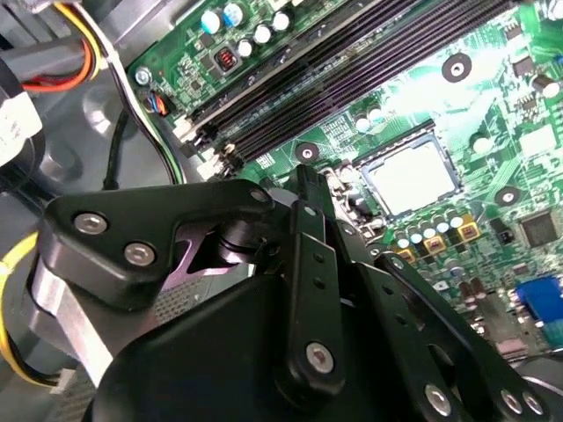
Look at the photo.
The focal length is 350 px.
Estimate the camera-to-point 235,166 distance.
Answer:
0.171 metres
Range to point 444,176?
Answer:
0.170 metres
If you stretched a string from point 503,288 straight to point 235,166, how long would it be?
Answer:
0.182 metres
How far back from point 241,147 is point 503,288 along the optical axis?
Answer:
0.042 metres
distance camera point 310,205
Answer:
0.124 metres
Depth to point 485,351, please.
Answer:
0.091 metres
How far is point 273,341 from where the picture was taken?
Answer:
0.070 metres
